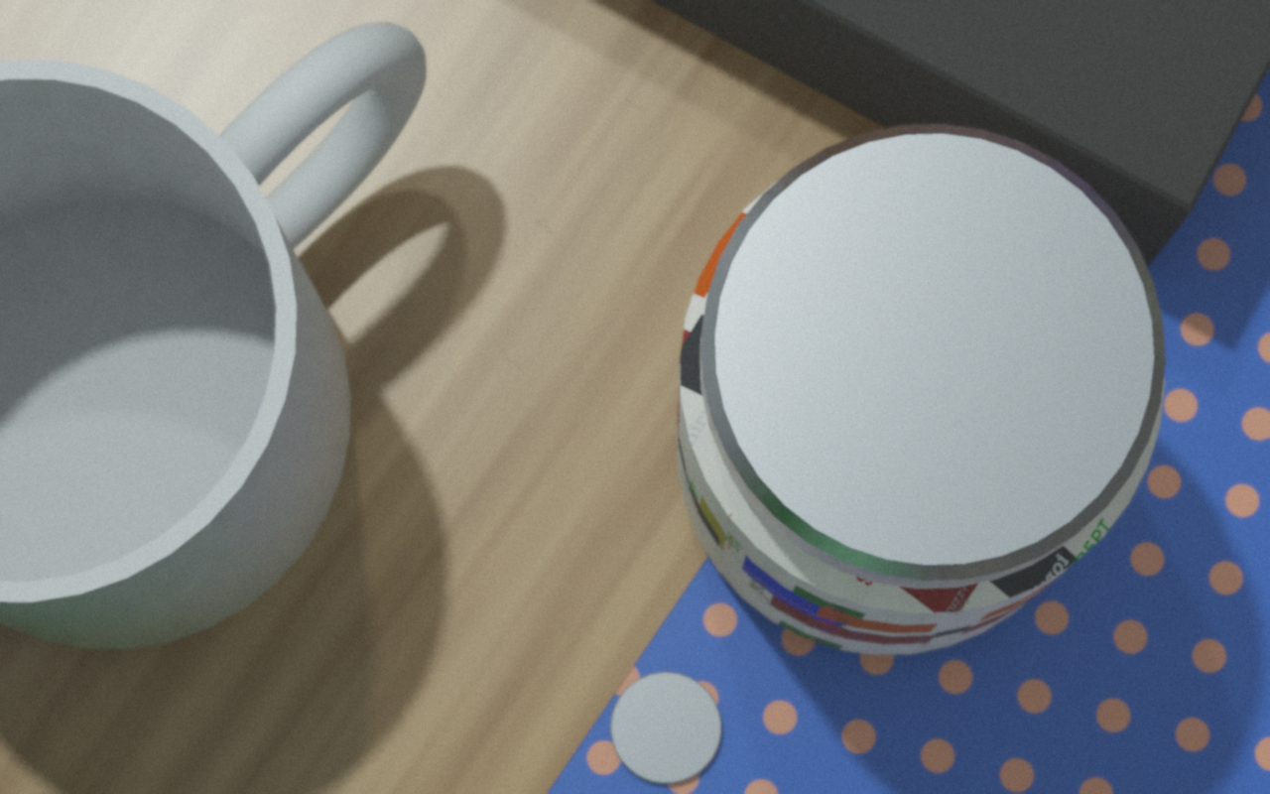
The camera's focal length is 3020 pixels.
Operator: Nearer to camera: the jar at pixel (916, 387), or the coin at pixel (666, 727)?
Robot: jar
Operator: Which one's further back, the spot at pixel (699, 381) or the mug at pixel (173, 336)?
Robot: mug at pixel (173, 336)
Operator: nearer the camera? the spot at pixel (695, 638) or the spot at pixel (1043, 261)
Robot: spot at pixel (1043, 261)
Operator: Need the farther of the spot at pixel (673, 353) and the spot at pixel (784, 468) from the camera.
Robot: spot at pixel (673, 353)
Operator: Is the spot at pixel (1088, 46) out past 20 centimetres from the camera?
Robot: Yes
Operator: Give the depth of the spot at pixel (527, 62) relative to the camera. (in cm) Number only.
Robot: 53.9
Operator: What is the true 3D distance from the coin at pixel (666, 727) to the mug at pixel (173, 336)? (in cm) Number only.
Robot: 10.9
